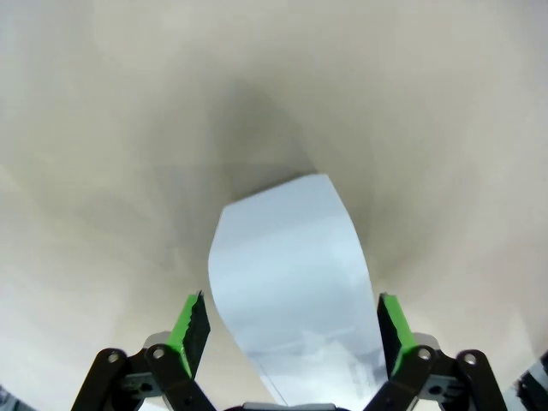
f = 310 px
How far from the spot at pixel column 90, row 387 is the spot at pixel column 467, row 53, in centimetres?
Around 20.8 centimetres

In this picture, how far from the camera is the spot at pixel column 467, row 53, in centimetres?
Around 12.1 centimetres

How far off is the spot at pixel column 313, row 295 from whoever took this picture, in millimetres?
Around 88 millimetres

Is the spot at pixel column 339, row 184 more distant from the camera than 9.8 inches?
No

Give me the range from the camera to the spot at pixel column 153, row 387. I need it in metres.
Around 0.088 metres

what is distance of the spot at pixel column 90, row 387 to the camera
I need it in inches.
Around 2.8 inches

